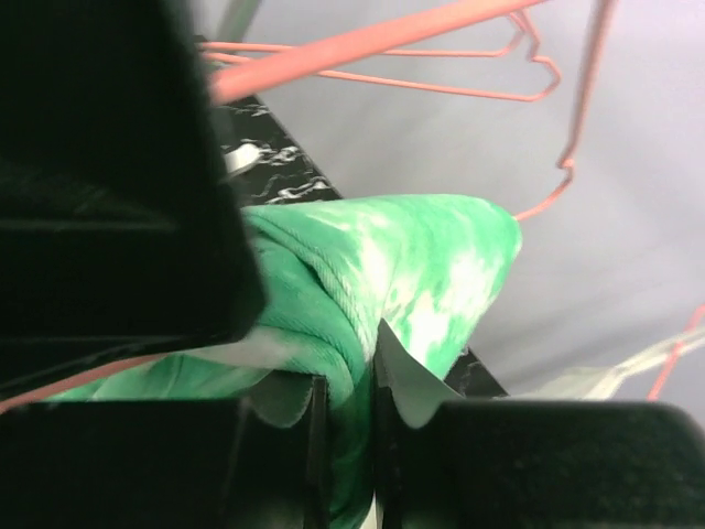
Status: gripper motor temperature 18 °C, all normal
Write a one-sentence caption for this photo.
A black gripper pinches a green and white tie-dye cloth near some pink wire hangers.
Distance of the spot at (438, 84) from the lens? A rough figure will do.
That's 58 cm.
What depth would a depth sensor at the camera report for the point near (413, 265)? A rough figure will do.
Close to 17 cm.
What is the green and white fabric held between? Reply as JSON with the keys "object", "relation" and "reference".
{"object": "green and white fabric", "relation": "between", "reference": "black gripper jaws"}
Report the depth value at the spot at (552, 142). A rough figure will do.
The camera is 54 cm from the spot at (552, 142).
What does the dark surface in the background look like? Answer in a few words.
Black with white marble-like veins
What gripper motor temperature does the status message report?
18 °C
